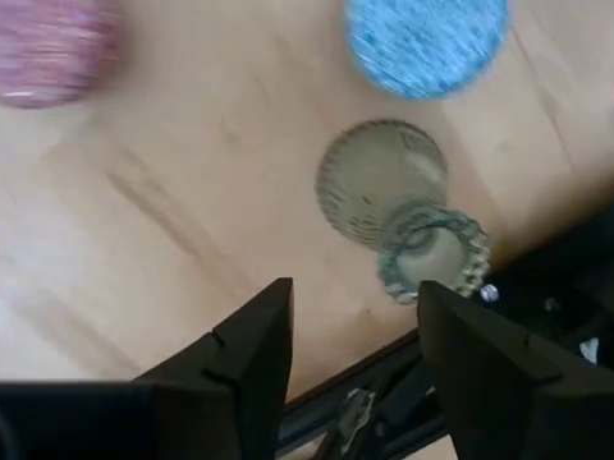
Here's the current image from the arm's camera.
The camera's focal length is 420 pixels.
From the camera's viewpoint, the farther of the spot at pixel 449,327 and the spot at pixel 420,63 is the spot at pixel 420,63.
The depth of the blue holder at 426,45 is sixteen centimetres.
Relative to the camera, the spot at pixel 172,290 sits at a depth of twenty-four centimetres.
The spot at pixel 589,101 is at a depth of twenty-one centimetres.
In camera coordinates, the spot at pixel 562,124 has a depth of twenty-one centimetres.
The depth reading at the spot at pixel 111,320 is twenty-five centimetres.
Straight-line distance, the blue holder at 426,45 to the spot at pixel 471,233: seven centimetres.
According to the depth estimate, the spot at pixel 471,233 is fifteen centimetres from the camera.
